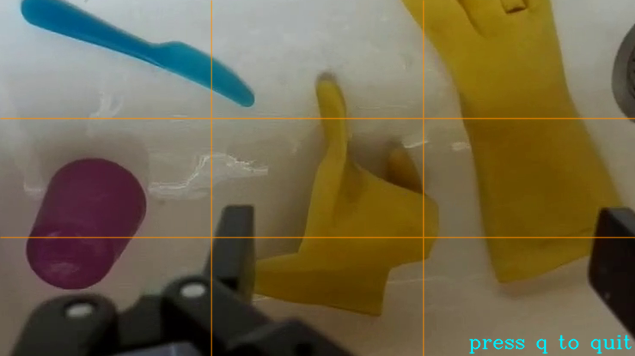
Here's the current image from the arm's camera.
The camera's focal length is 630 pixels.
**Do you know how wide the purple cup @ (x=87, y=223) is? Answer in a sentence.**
That'd be about 0.065 m.

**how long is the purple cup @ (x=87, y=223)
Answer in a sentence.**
That's around 0.102 m.

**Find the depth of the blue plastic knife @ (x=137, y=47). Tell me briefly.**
Somewhere near 0.450 m.

